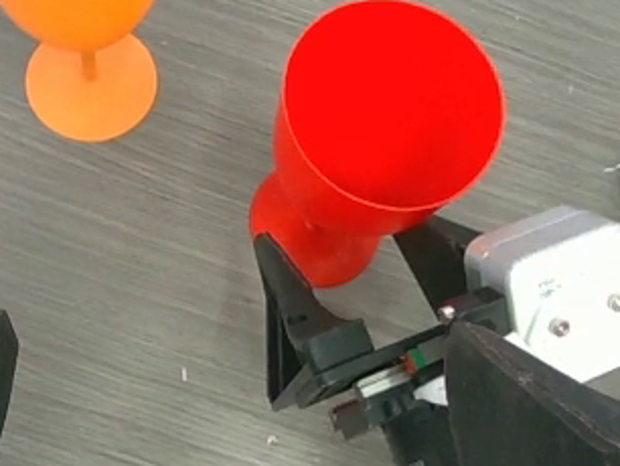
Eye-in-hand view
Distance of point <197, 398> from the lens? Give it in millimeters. Approximately 411 millimeters
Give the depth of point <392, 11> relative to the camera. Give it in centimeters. Approximately 30.5 centimeters
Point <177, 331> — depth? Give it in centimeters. Approximately 41.9 centimeters
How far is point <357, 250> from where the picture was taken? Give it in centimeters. Approximately 42.7 centimeters
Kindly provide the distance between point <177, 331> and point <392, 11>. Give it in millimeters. Approximately 205 millimeters
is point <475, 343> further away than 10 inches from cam No
